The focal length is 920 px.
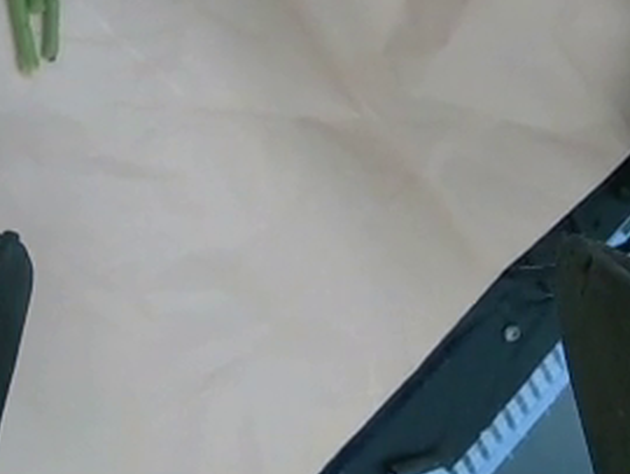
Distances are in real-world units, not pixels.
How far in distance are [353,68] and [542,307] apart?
164mm

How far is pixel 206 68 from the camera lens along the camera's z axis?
14.60 inches

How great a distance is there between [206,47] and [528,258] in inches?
7.94

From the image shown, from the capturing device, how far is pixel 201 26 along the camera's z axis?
1.208 ft

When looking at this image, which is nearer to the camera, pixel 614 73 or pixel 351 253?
pixel 351 253

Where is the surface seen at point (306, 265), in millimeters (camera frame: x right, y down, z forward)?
(-4, 11, 404)

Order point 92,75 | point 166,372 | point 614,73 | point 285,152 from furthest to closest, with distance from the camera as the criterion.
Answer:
point 614,73 → point 285,152 → point 166,372 → point 92,75

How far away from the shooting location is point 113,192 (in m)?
0.353

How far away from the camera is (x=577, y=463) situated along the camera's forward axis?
1.652 ft

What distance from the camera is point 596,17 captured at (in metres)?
0.465

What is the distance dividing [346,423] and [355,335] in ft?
0.129

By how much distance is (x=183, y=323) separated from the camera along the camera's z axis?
1.225 ft

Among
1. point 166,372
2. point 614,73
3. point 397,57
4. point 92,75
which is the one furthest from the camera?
point 614,73

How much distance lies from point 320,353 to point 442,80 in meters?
0.143

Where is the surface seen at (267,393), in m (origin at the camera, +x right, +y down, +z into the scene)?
(-0.020, 0.065, 0.396)

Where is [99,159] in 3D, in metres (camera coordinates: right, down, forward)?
(-0.082, -0.030, 0.349)

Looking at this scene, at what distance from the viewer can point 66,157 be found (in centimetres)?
34.2

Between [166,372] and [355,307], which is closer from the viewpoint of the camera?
[166,372]

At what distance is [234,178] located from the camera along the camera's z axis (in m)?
0.382

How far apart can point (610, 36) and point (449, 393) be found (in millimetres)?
199

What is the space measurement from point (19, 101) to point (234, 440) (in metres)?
0.163

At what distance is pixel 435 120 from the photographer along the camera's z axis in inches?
17.33

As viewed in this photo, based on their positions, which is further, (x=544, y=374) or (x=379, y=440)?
(x=544, y=374)
